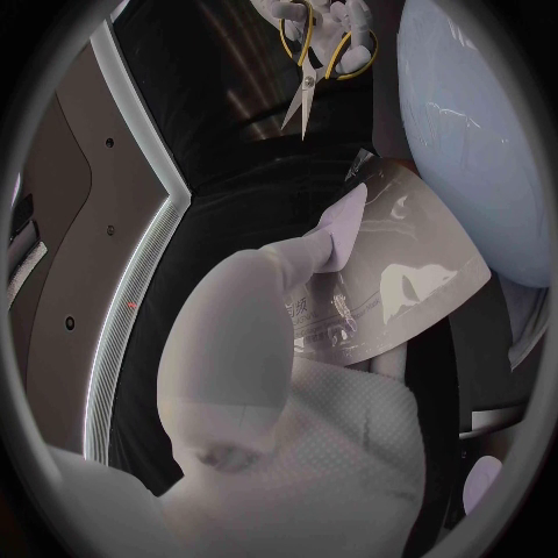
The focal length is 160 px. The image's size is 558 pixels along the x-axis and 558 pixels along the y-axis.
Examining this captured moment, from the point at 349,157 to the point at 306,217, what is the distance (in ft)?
1.67

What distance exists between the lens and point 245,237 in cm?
88.7

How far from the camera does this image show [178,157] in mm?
947

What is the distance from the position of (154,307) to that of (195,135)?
3.267 ft

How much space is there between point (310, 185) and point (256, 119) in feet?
1.73

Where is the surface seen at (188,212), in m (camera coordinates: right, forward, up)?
(-0.786, 1.158, 0.458)

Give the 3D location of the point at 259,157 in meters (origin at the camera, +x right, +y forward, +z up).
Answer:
(-0.162, 1.039, 0.729)

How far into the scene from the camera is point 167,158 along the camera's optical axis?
2.940 ft

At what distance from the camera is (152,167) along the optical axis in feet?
2.73

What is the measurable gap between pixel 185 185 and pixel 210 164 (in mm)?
273

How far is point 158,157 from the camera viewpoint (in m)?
0.84

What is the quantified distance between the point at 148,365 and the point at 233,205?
98.4 cm

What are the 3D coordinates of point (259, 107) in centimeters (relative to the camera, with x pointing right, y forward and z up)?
(-14.1, 78.6, 89.2)

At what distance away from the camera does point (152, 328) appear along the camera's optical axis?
73.8cm

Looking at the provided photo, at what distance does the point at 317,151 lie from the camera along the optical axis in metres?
0.99

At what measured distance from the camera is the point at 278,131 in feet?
3.00

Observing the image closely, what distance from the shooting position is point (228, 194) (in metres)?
1.11

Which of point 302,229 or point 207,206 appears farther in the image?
point 207,206

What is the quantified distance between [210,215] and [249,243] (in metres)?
0.45
